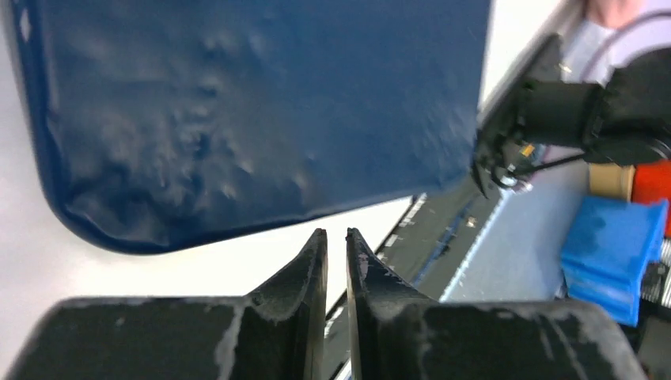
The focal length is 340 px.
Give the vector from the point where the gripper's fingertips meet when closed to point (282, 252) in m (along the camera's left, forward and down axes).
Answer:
(0.032, 0.047, 0.016)

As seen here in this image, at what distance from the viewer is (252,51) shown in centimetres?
15.7

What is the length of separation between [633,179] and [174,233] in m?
0.715

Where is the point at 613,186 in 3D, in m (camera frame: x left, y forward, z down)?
(-0.478, 0.593, -0.008)

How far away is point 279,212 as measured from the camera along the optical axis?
0.182 metres

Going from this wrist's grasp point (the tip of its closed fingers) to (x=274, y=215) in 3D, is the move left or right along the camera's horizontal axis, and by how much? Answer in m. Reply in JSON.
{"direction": "left", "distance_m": 0.033}

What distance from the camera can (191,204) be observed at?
15.2cm

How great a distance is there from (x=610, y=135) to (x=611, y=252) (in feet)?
1.248

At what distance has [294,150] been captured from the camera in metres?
0.182

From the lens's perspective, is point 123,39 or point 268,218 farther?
point 268,218

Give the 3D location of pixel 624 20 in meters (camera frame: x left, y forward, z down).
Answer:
(-0.350, 0.418, -0.210)

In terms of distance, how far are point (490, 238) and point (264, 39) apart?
12.92 inches

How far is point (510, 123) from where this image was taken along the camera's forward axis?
1.101 ft

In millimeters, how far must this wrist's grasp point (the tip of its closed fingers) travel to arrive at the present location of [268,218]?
46

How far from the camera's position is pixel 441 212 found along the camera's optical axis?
0.994ft

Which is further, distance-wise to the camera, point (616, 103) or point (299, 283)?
point (616, 103)

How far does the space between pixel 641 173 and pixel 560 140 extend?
1.264 ft

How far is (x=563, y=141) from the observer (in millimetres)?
317

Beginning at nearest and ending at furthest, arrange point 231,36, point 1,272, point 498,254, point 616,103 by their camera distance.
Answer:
1. point 1,272
2. point 231,36
3. point 616,103
4. point 498,254

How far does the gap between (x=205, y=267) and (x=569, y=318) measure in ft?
0.533

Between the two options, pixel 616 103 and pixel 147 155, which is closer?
pixel 147 155

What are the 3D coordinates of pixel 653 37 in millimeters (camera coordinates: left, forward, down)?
(-460, 499, -226)

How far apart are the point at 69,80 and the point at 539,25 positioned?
406 millimetres

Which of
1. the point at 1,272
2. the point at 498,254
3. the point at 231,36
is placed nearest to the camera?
the point at 1,272

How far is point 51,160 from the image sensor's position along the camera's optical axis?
0.117 metres

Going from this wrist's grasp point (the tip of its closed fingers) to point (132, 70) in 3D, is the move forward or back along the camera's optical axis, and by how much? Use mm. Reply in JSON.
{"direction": "back", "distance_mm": 21}

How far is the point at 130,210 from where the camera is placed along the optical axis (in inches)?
5.37
